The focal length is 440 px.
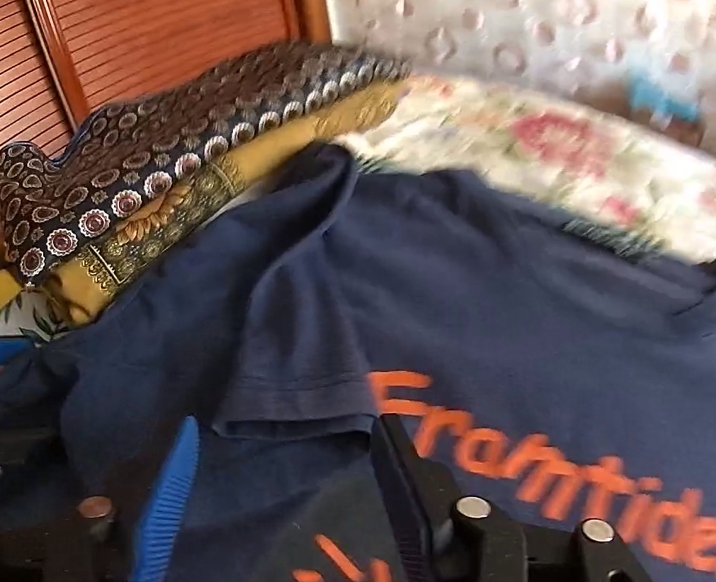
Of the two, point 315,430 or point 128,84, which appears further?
point 128,84

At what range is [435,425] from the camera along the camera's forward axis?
16.2 centimetres

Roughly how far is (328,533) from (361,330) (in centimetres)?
8.8

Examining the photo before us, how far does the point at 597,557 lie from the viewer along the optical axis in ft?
0.201

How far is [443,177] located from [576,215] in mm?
91

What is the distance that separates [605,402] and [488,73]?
1.893 m

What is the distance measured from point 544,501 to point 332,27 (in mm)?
2271

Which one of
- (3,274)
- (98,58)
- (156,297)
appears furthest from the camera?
(98,58)

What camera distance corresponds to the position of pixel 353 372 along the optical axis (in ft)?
0.580

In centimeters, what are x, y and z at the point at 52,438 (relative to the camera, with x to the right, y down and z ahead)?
(-12.9, 6.4, 14.7)

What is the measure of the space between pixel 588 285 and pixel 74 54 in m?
0.831

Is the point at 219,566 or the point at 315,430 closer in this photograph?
the point at 219,566

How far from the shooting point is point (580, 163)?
84.9cm

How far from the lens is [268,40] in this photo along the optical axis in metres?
0.986

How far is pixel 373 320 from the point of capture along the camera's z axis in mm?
196

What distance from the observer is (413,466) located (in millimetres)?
90

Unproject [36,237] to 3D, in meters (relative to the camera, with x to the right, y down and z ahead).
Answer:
(-0.158, -0.029, 0.175)

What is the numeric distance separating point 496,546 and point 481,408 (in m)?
0.103

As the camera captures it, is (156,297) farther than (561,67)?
No

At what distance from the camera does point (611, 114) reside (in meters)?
1.492

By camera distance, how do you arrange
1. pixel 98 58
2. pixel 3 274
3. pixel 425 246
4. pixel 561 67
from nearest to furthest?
pixel 425 246 → pixel 3 274 → pixel 98 58 → pixel 561 67

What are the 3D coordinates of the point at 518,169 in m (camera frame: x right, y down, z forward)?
(0.331, -0.245, 0.829)

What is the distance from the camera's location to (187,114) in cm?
25.6
